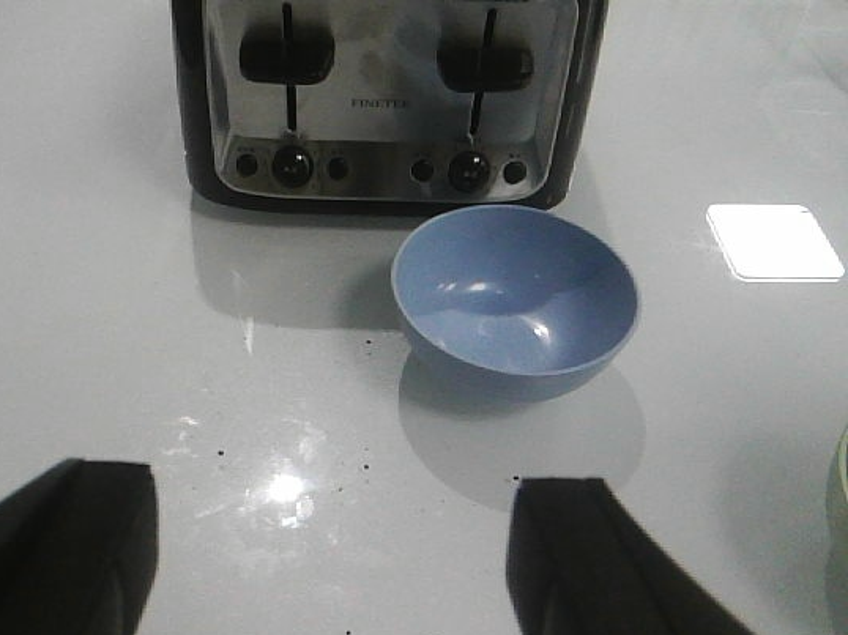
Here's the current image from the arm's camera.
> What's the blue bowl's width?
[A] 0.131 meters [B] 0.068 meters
[A] 0.131 meters
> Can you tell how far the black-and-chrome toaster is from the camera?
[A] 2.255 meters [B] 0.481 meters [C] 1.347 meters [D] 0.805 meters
[B] 0.481 meters
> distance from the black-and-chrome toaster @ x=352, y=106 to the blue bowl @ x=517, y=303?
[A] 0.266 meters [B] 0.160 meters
[B] 0.160 meters
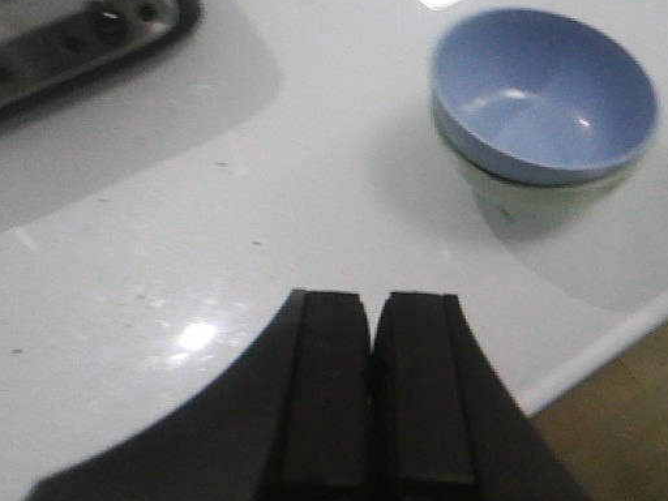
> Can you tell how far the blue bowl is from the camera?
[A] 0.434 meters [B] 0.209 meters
[A] 0.434 meters
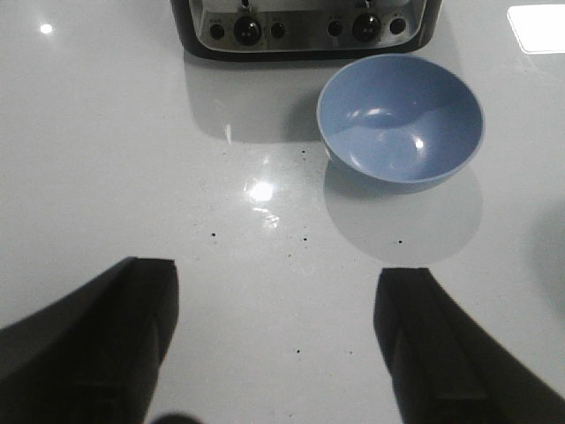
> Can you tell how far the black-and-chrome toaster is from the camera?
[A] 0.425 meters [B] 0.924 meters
[A] 0.425 meters
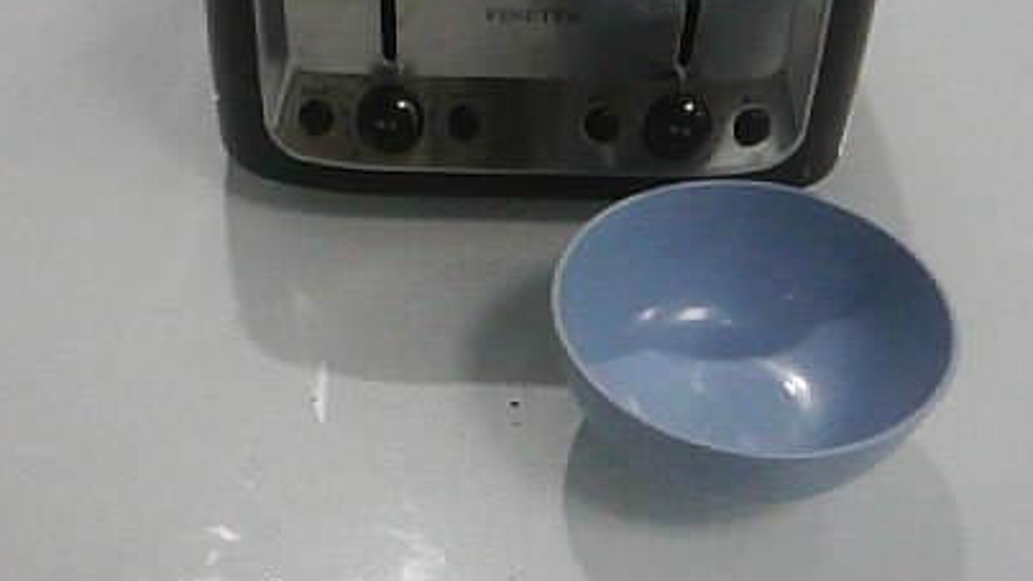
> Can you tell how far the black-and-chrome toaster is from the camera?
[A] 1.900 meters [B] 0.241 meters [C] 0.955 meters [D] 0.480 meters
[D] 0.480 meters
